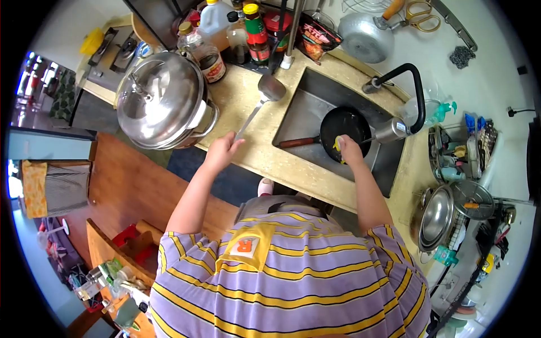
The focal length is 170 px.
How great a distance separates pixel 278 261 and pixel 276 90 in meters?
0.484

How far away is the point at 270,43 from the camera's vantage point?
0.477 m

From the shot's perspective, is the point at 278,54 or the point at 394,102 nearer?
the point at 278,54

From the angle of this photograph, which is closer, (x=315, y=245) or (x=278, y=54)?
(x=315, y=245)

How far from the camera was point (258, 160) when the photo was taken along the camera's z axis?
1.979 feet

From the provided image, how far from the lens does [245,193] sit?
1382 mm

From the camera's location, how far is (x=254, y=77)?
0.592 metres

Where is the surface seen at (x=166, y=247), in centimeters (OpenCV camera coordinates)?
(-23.5, 18.4, 28.6)

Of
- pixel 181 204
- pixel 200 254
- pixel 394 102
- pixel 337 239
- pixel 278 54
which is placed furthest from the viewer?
pixel 394 102

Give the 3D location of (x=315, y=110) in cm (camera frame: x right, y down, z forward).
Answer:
(20.0, -25.6, 83.9)

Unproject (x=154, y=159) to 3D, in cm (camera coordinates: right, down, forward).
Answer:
(-109.8, -1.2, 130.7)

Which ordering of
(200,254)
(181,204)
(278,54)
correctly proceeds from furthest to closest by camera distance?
1. (278,54)
2. (181,204)
3. (200,254)

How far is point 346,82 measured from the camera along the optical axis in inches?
24.46

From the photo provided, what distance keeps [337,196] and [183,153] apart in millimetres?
1350

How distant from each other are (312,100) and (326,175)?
429 mm

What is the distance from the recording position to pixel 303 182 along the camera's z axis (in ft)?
2.004

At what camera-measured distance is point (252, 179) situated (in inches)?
53.59

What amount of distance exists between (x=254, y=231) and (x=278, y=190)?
1279 mm

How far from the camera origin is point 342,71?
24.33 inches

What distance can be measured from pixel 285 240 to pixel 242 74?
1.917 feet

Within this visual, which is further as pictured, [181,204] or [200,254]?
[181,204]

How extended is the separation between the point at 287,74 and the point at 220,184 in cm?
97.8

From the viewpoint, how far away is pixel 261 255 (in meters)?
0.243
